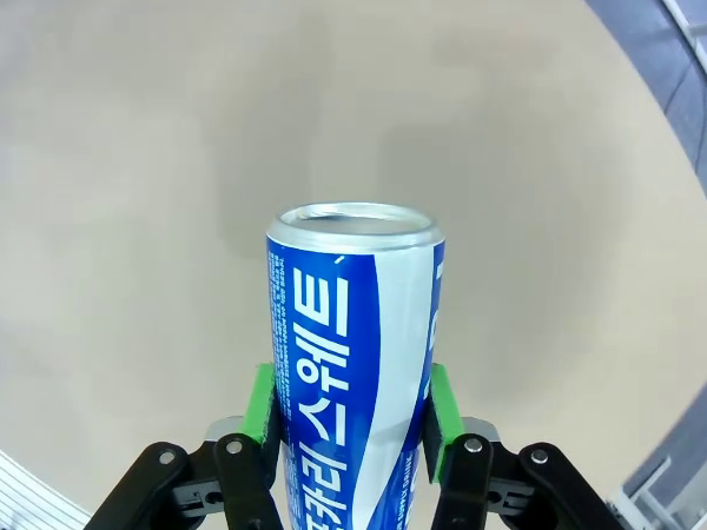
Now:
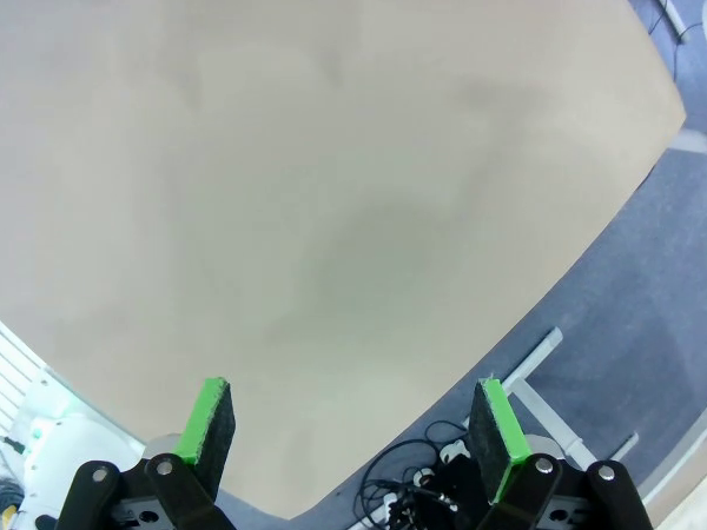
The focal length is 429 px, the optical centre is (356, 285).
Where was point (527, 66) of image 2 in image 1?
[638, 348]
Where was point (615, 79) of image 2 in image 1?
[699, 324]
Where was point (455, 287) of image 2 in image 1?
hidden
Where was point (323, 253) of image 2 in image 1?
hidden
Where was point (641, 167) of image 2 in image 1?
[703, 379]
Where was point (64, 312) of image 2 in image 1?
out of view
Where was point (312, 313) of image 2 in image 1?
out of view
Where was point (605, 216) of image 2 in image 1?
[670, 424]
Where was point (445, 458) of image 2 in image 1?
hidden
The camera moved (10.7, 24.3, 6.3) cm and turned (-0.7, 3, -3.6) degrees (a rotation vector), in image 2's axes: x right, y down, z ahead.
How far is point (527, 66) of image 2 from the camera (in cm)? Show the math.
Match in image 1: (638, 348)
Lens distortion: too large to triangulate
Estimated depth ≈ 28.9 cm
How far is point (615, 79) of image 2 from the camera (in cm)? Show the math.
Match in image 1: (699, 324)
Lens distortion: too large to triangulate
Estimated depth ≈ 30.4 cm
